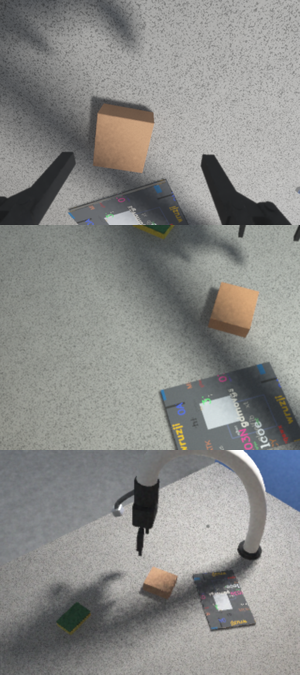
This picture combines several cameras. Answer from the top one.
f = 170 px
Roughly how much farther back than the box at pixel (122, 137) is the book at pixel (133, 208)? Reply in plain English. Answer: The depth offset of the book at pixel (133, 208) relative to the box at pixel (122, 137) is 105 millimeters.
please estimate depth for the point at (73, 109)
Reply in plain English. Answer: The picture puts the point at (73, 109) at a depth of 276 millimeters.
Looking at this photo, what's the depth of the point at (111, 7)? Reply in plain English. Answer: The point at (111, 7) is at a depth of 220 millimeters.
